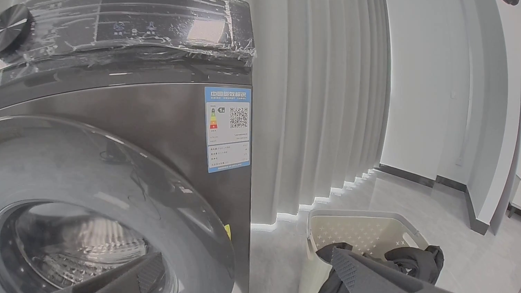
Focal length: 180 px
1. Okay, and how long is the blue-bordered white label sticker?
~10.8 cm
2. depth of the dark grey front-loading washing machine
~12.3 cm
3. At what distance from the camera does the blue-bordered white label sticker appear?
~22.2 cm
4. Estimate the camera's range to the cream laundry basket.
~56.1 cm
